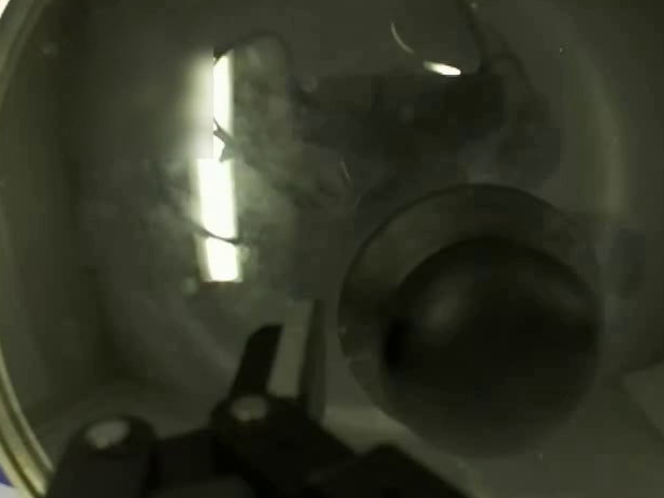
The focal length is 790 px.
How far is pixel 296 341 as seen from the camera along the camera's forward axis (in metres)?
0.14

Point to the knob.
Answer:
(490, 342)

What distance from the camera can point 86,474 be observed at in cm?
10.2

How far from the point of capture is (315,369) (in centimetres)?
13.2

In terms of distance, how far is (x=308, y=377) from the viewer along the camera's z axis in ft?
0.42

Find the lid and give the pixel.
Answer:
(442, 137)

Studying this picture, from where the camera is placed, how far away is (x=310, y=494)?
0.10 meters

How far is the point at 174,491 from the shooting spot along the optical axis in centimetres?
10.9

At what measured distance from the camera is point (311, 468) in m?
0.10
